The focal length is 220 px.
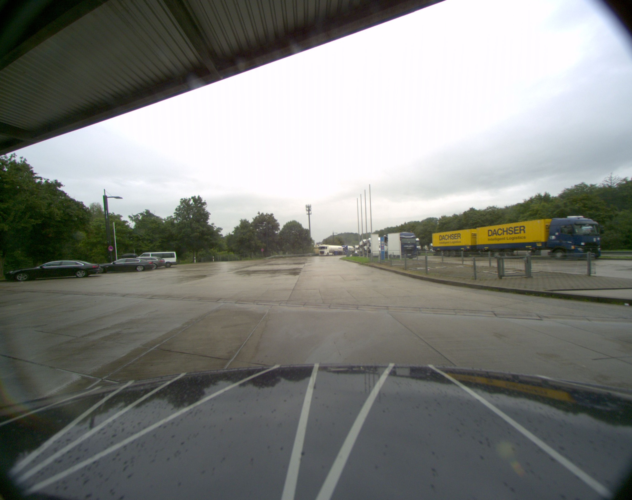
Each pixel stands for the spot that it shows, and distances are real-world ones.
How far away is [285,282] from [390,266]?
8.63 metres

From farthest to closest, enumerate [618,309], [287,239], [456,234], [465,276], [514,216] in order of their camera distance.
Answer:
[287,239] → [514,216] → [456,234] → [465,276] → [618,309]

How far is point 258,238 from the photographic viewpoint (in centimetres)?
5510

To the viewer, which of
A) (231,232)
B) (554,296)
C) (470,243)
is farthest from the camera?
(231,232)

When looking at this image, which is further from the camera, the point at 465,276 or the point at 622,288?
the point at 465,276

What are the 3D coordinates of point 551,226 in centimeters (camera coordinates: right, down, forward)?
(2233, -245, 2112)

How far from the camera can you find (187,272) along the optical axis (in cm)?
2097

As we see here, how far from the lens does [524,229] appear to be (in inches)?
925

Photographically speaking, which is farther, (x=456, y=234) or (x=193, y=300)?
(x=456, y=234)

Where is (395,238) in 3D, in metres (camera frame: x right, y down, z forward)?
(8.44, -1.49, 24.06)

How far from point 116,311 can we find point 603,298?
1377 cm

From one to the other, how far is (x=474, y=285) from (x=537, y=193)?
49023mm

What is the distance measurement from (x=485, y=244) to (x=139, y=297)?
3453 cm

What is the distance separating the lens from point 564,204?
34.8m

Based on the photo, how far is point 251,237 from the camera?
54.2 metres

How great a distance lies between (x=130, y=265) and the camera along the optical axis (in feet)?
72.2

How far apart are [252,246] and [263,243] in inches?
105

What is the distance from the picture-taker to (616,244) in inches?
1183

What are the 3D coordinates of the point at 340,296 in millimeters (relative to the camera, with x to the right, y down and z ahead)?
(817, 1561, 7814)

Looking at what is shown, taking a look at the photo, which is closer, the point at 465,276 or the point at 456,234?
the point at 465,276

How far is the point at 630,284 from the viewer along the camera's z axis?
7.51m

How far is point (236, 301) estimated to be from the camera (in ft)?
24.8

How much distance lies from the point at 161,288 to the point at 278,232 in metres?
53.1
